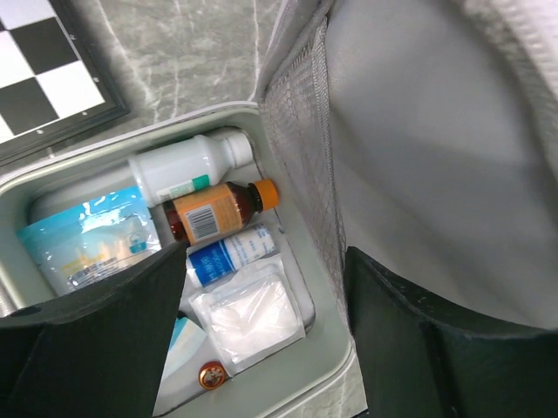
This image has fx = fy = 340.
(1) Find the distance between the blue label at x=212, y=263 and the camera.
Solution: 30.1 centimeters
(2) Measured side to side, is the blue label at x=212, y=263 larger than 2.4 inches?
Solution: no
